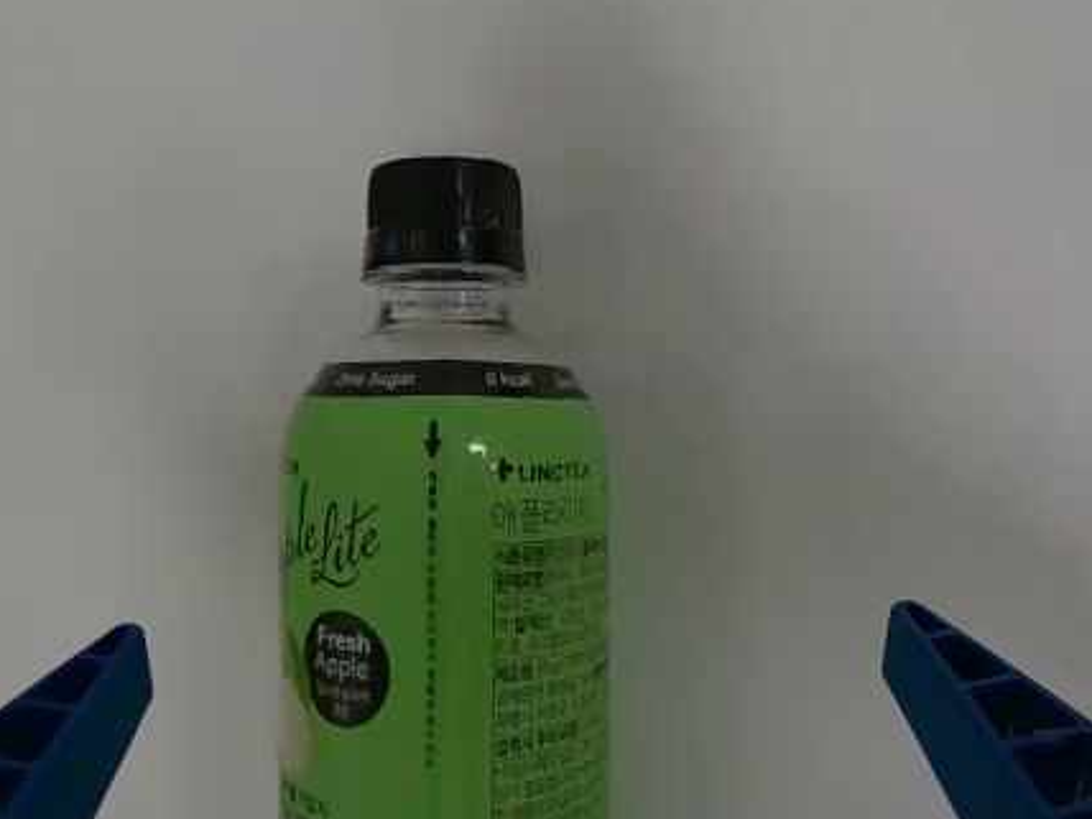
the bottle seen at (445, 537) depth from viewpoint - 166 millimeters.
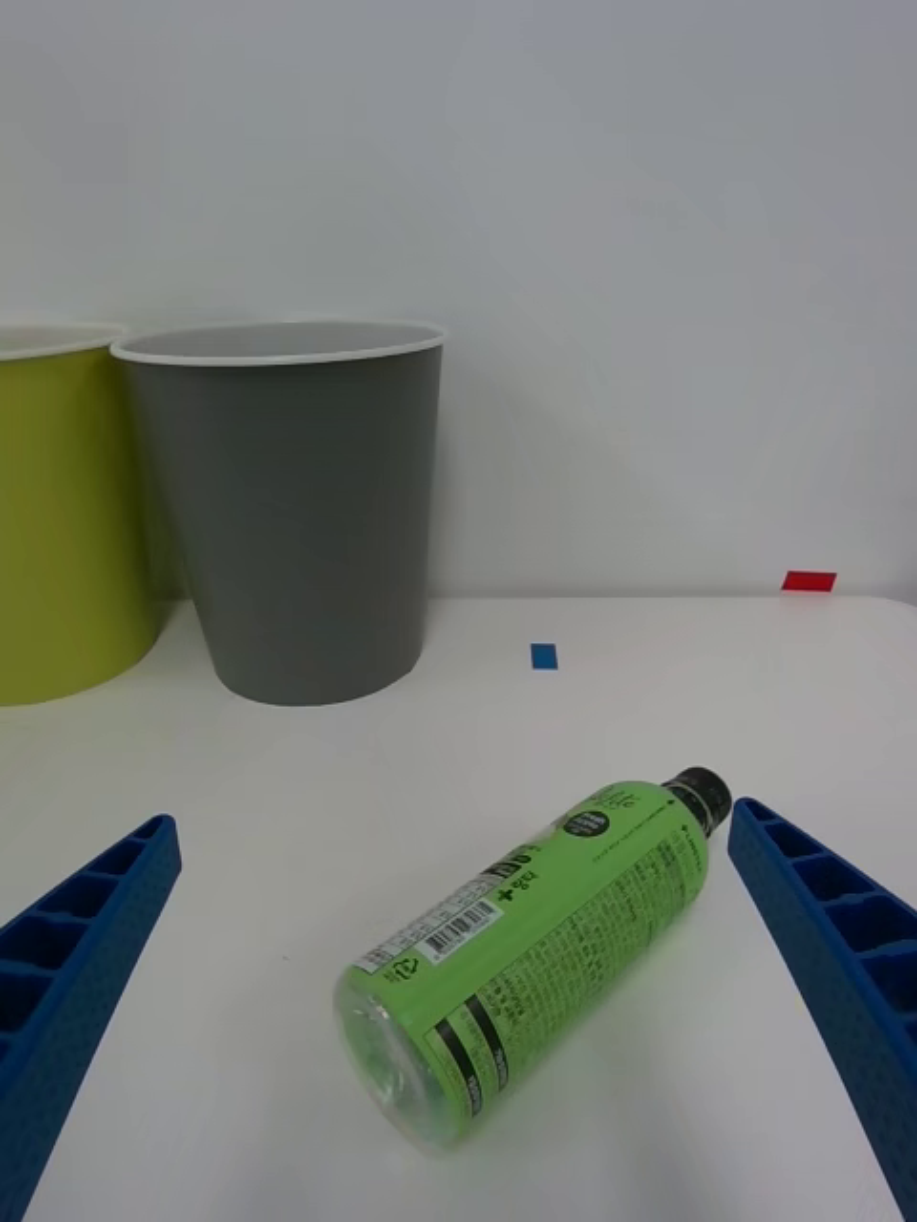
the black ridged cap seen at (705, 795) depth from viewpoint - 358 millimeters.
